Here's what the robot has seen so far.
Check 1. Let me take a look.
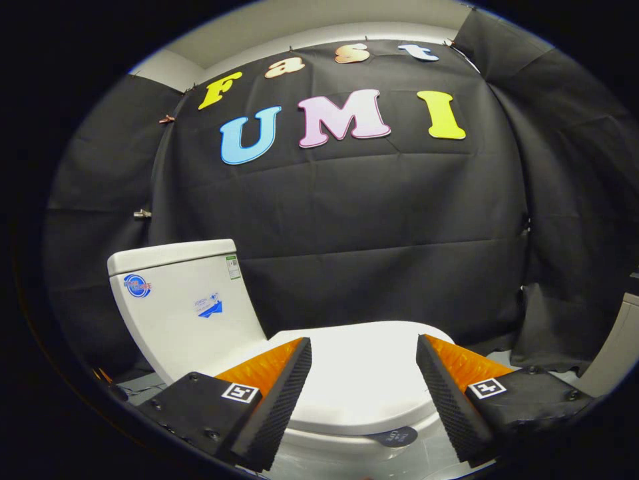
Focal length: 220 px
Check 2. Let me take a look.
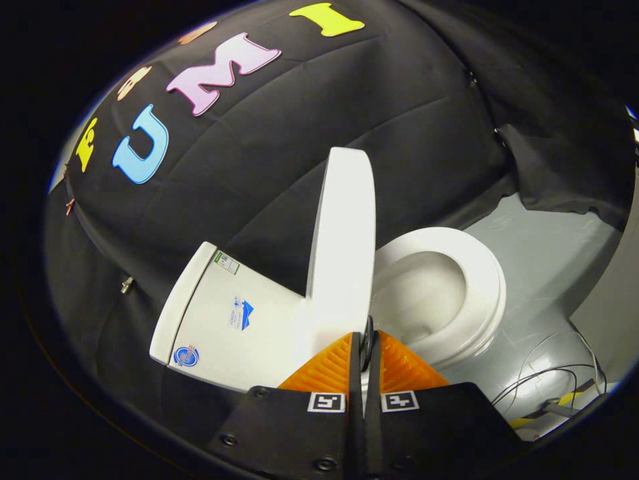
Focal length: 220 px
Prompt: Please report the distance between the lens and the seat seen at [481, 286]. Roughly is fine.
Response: About 10 in

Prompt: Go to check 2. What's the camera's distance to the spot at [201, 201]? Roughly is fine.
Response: About 27 in

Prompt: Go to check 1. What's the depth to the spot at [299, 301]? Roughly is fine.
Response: About 32 in

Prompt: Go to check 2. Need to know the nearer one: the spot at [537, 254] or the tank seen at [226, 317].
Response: The tank seen at [226, 317]

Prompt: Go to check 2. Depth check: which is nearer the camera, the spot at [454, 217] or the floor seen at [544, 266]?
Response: The floor seen at [544, 266]

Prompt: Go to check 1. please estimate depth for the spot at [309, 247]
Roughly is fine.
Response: About 31 in

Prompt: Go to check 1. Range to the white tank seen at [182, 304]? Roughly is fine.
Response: About 14 in

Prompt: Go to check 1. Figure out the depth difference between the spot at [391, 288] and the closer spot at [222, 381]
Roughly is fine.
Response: About 26 in

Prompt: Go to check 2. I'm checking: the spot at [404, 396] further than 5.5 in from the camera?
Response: No

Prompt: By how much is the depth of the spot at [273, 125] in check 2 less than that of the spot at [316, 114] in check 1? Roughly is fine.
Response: 8 in

